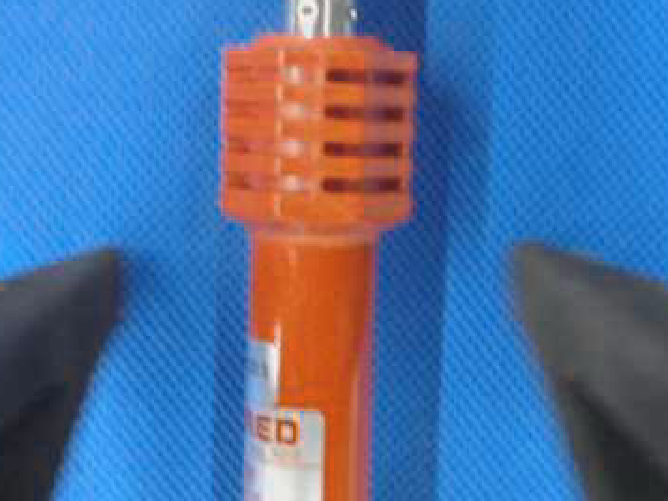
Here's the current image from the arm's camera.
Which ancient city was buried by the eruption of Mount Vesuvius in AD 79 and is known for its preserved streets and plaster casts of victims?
Pompeii

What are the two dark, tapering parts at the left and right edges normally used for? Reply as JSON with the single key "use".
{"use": "gripping and holding objects"}

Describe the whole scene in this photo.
An orange tool with a slotted collar, a metal end and pale labels lies upright in the frame on a blue textured surface. Two dark gripper fingers reach in from the left and right edges, with the tool between them. The picture is rather blurry.

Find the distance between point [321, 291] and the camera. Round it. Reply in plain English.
Around 15cm.

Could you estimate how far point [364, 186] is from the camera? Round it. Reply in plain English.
Somewhere near 15cm.

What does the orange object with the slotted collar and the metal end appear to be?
It appears to be a soldering iron, with a vented collar where the handle meets the metal part.

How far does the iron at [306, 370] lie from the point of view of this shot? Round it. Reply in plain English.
Looks like 14cm.

